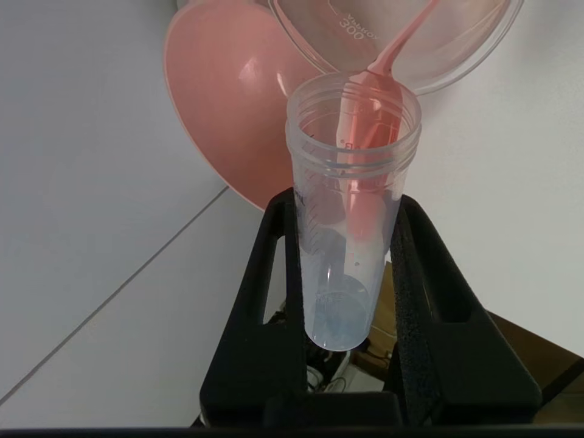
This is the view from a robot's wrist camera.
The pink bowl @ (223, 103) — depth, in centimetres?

28.3

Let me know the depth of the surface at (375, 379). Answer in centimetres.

266.5

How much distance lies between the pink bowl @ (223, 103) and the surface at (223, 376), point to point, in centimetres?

24.2

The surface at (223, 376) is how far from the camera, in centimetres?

7.1

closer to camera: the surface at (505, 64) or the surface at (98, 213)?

surface at (505, 64)

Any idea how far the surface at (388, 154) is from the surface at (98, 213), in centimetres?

29.5

